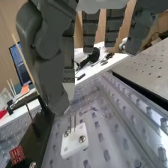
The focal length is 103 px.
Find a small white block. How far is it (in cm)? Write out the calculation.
Pixel: (71, 145)
Edge pixels: (61, 147), (87, 133)
Span in pixels = sqrt((87 - 61)**2 + (147 - 133)**2) = 30 px
Actual span ~ 4.1 cm
Depth = focal length * actual span / span in pixels = 103 * 4.1 / 30 = 14.1 cm
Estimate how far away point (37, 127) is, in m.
0.23
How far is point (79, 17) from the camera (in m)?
2.39
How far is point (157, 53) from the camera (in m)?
0.30
